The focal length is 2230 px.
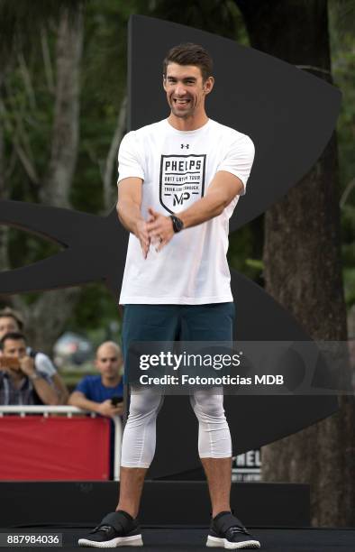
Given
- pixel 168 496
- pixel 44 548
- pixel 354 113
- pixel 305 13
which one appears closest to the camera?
pixel 44 548

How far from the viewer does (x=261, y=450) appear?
17219mm

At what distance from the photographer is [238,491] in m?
11.6

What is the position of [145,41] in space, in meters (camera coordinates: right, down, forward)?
(-0.18, -1.34, 12.84)

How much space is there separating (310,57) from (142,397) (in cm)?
696

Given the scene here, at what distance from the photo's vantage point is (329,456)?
53.5 ft

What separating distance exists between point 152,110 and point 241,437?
6.33 feet

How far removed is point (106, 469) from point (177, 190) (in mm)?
5955

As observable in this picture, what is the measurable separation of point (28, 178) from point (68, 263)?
2680 centimetres

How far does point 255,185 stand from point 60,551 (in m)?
4.57

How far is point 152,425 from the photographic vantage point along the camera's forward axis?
9609mm

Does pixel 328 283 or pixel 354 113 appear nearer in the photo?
pixel 328 283

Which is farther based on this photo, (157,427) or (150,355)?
(157,427)

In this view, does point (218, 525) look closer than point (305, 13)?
Yes

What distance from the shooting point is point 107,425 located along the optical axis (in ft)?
50.3

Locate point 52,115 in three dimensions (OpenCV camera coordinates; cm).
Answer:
(-224, -287, 4012)

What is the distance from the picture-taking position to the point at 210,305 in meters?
9.55

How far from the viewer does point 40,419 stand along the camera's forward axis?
1555 centimetres

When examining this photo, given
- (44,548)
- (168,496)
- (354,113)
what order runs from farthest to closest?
(354,113) → (168,496) → (44,548)

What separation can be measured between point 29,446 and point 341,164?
1399 cm

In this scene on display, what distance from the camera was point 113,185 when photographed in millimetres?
37844

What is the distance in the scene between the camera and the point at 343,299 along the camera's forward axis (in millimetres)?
16344

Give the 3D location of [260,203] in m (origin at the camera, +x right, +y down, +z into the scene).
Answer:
(0.48, -0.42, 12.84)
